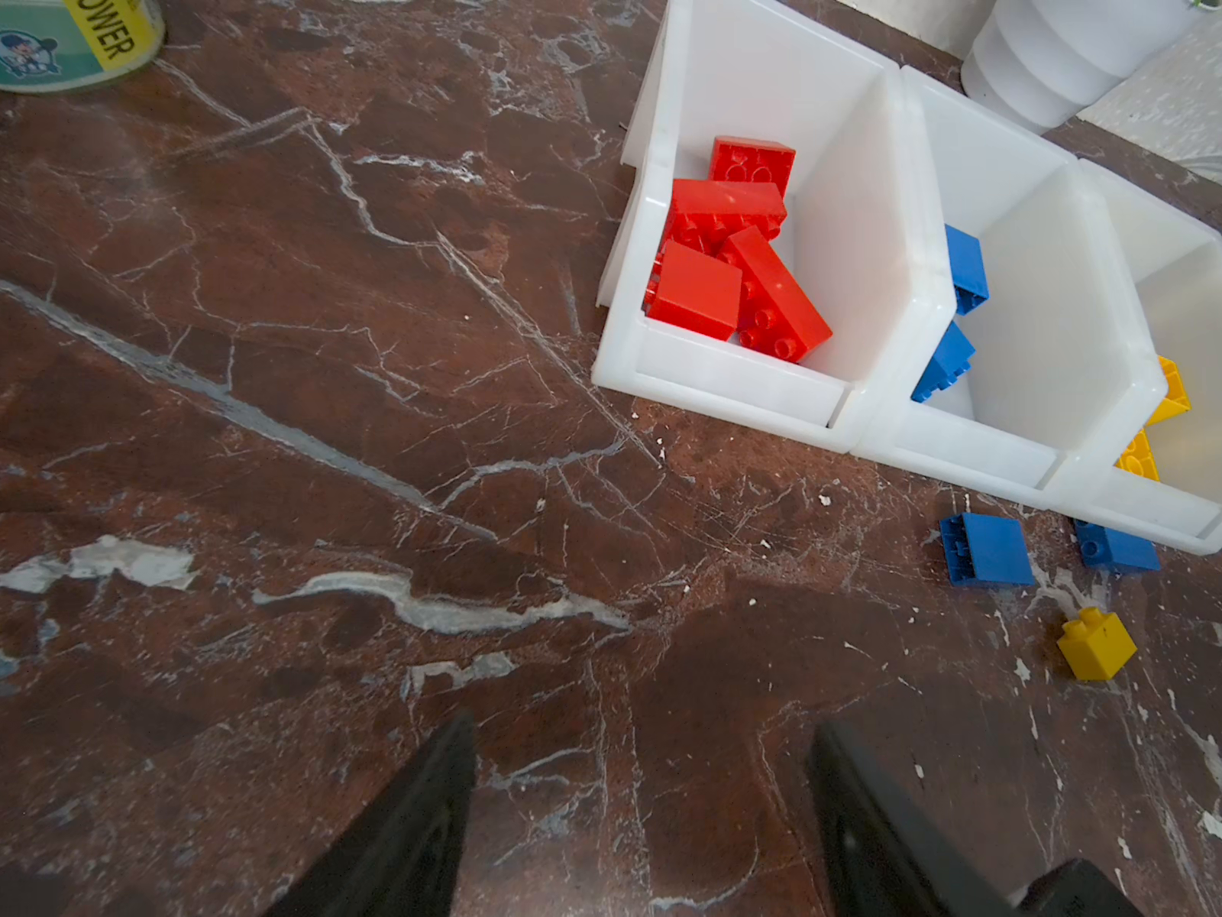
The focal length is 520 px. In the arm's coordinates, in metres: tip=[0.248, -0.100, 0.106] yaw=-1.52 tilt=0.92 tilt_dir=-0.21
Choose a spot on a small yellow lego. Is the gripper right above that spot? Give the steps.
Small yellow lego: at (1095, 644)
Where the gripper would land: (543, 726)
Offset right in the image ≈ 0.269 m
Offset up in the image ≈ 0.029 m
Image right, in the arm's axes = (cos(yaw), sin(yaw)) = (cos(-1.52), sin(-1.52)) = (0.051, -0.999)
Image up, in the arm's axes = (-sin(yaw), cos(yaw)) = (0.999, 0.051)
Move = offset right × image right + offset up × image up = 0.269 × (0.051, -0.999) + 0.029 × (0.999, 0.051) = (0.043, -0.267) m
Goal = tip + move = (0.248, -0.100) + (0.043, -0.267) = (0.291, -0.367) m
Distance to move = √(0.043² + (-0.267)²) = 0.270 m
Lined up (within 0.02 m)? 0.270 ≥ 0.02, so no
